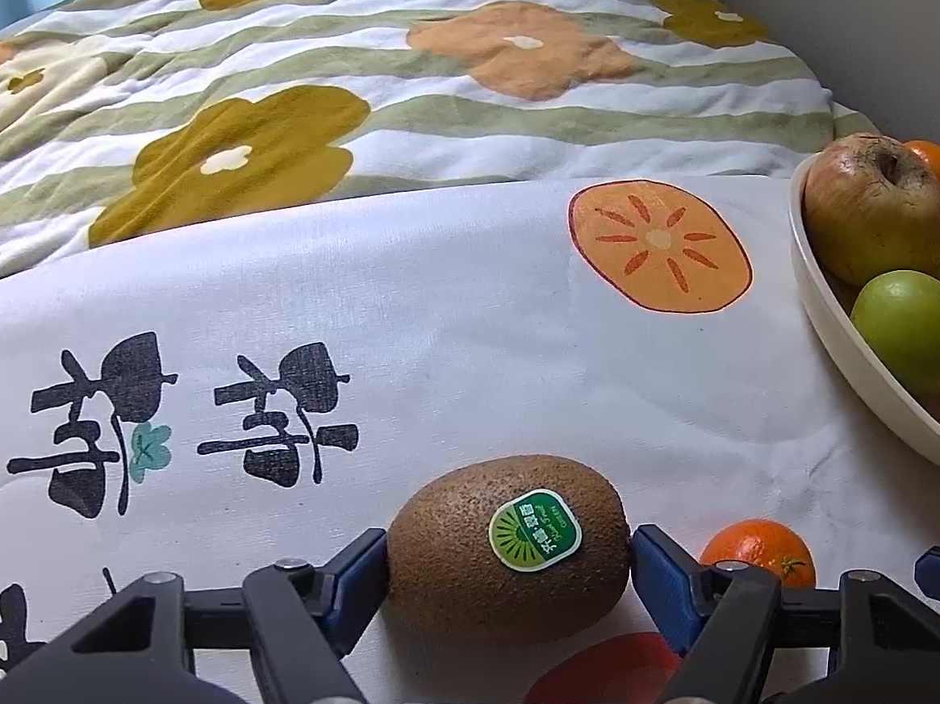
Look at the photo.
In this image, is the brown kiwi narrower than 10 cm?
yes
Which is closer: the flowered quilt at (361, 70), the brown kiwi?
the brown kiwi
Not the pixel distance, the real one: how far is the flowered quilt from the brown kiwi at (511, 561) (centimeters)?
roughly 64.5 cm
